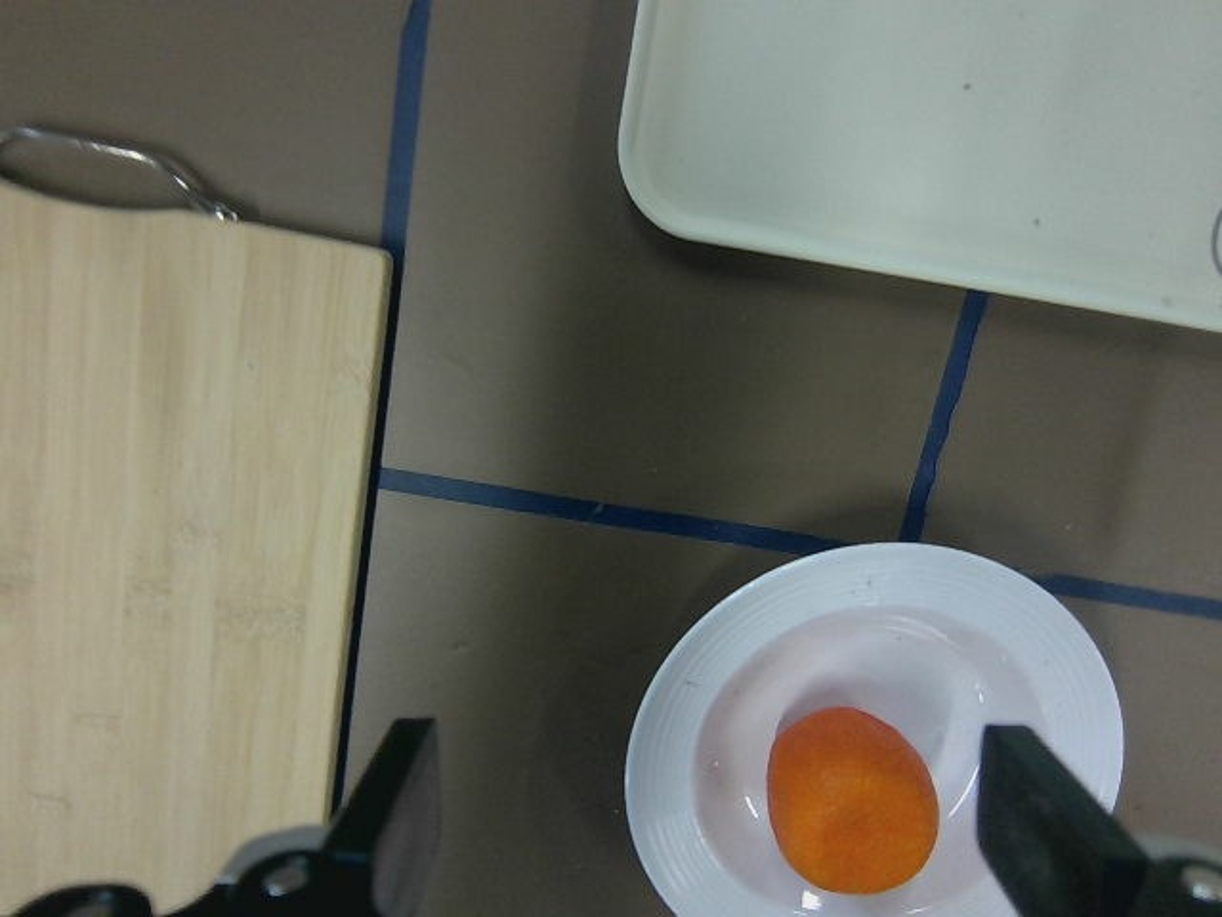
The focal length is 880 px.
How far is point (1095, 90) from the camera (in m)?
0.389
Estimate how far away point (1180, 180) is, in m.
0.399
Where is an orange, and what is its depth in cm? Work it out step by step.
Pixel: (850, 788)
Edges: (768, 800), (936, 800)
Span in the image = 936 - 768 = 168 px
Physical span ≈ 7.3 cm
Depth = focal length × physical span / span in the image = 880 × 7.3 / 168 = 38.2 cm
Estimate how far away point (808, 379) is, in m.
0.411
